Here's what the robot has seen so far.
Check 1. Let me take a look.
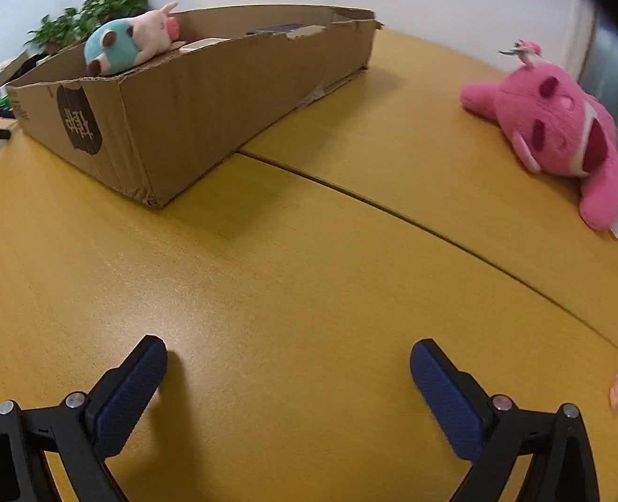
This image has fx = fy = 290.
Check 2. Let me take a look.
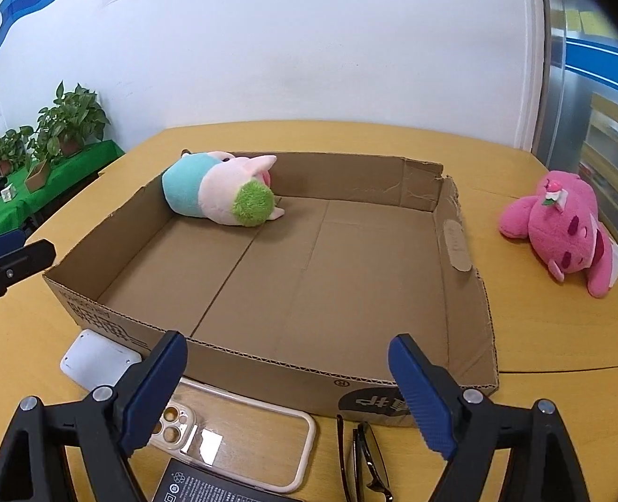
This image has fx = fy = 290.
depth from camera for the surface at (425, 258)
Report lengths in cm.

35.2 cm.

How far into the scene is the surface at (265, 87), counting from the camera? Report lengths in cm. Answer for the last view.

83.7 cm.

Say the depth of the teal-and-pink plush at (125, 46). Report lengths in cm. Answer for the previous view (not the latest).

30.7 cm.

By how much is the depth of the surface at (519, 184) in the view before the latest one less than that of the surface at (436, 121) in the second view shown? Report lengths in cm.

57.4 cm.

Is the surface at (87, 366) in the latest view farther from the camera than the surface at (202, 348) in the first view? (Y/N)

Y.

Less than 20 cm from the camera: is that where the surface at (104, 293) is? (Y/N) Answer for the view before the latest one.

Y.

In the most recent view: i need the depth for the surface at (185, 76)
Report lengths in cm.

83.7 cm.

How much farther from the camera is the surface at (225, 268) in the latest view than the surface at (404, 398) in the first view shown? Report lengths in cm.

23.8 cm.

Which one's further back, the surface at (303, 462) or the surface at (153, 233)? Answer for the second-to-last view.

The surface at (153, 233).

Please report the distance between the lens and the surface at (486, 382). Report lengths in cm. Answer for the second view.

15.5 cm.

